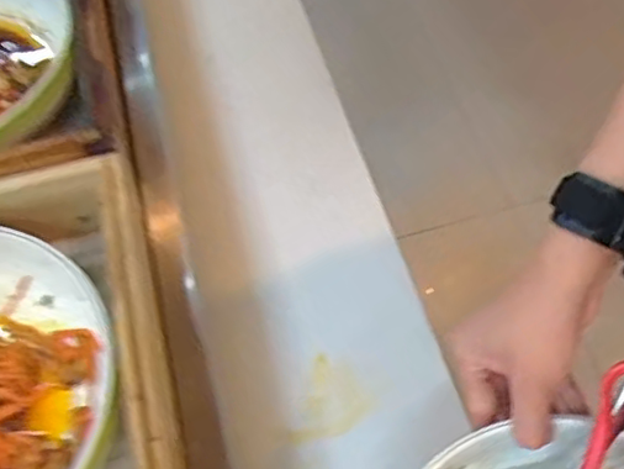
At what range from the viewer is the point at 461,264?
1.675m

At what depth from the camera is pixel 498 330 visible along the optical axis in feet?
1.567

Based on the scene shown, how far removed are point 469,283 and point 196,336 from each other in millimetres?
1116

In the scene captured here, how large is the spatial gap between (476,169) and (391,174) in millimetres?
259

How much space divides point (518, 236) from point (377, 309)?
3.483 feet

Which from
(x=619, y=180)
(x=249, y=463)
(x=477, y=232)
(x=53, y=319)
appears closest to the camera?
(x=619, y=180)

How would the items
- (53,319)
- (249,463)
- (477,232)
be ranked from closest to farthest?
(53,319), (249,463), (477,232)

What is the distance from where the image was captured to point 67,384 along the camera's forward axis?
50.2cm

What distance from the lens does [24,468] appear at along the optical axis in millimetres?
470

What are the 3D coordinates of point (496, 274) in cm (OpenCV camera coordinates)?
(42.5, 9.2, 168.3)

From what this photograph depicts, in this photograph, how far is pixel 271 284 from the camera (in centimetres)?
72.3

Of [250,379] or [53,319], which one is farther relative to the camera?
[250,379]

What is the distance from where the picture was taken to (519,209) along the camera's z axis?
1.661 metres

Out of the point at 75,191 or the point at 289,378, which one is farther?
the point at 289,378

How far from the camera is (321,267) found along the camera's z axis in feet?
2.414

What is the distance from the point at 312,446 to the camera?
0.621m

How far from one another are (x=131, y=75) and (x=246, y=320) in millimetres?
710

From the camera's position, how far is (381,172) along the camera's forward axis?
1678 millimetres

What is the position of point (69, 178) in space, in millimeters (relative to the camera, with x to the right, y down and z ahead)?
(-178, -42, 538)

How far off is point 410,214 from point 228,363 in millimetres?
1021

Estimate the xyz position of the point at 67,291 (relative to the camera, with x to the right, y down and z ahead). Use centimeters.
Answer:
(-17.3, 4.0, 52.4)

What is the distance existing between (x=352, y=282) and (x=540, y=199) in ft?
3.569

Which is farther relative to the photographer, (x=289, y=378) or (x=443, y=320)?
(x=443, y=320)
